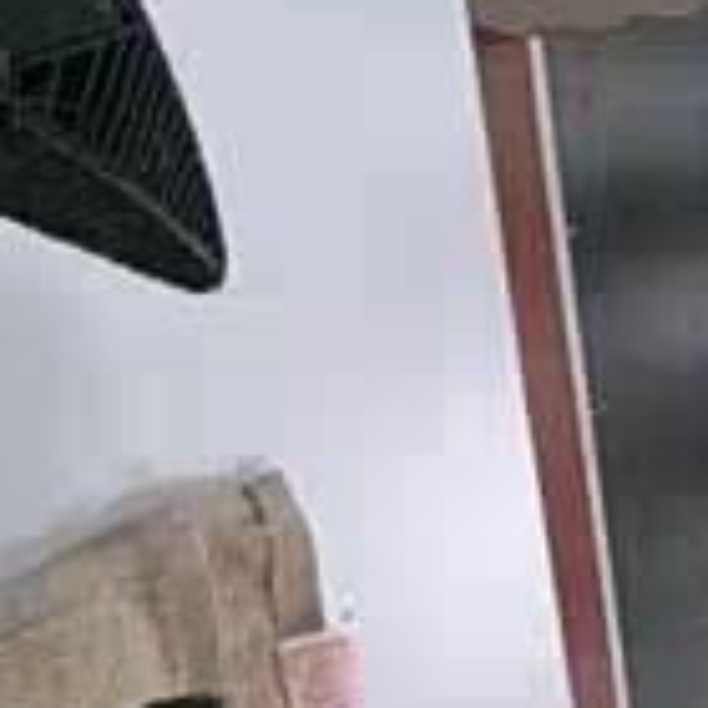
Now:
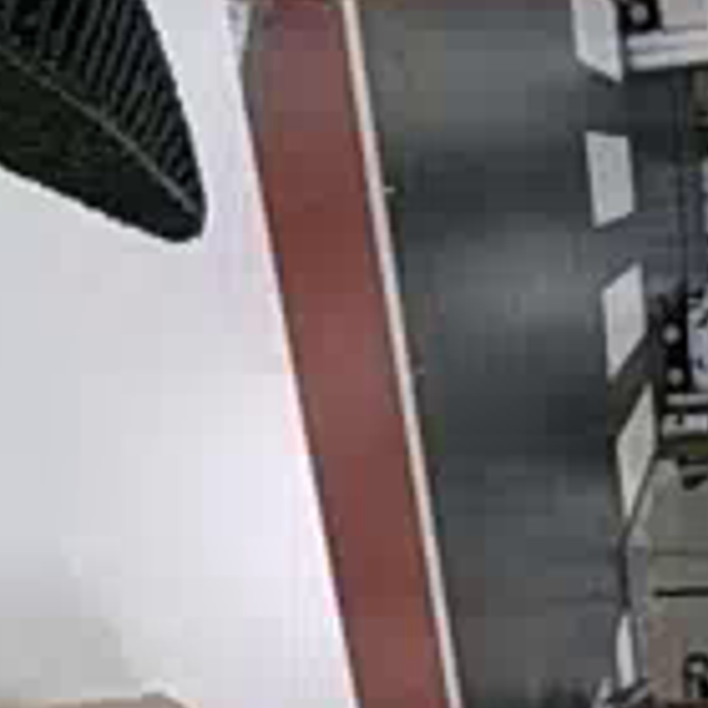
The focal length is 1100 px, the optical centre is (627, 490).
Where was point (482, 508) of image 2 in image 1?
[657, 546]
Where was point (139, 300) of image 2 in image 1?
[396, 478]
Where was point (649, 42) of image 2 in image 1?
out of view
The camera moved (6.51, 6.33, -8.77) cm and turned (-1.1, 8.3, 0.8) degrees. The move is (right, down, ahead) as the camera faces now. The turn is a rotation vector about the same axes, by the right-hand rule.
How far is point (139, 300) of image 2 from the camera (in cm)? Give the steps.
Match in image 1: (396, 478)
Lens distortion: small
With the camera's turn undone = (396, 478) rotated by (1.1, -8.3, -0.8) degrees = (223, 460)
Shift in y = 460 - 300 = 160 px
Pixels from centre = 460 - 490 = -30 px
Depth = (focal length * move down - pixels from centre * move ahead) / shift = (1100 * 6.33 - (-30) * (-8.77)) / 160 = (6963 - 263.1) / 160 = 6699.9 / 160 = 41.9 cm
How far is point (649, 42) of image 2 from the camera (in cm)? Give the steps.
Match in image 1: out of view, so can't triangulate
Estimated depth ~ 850.0 cm
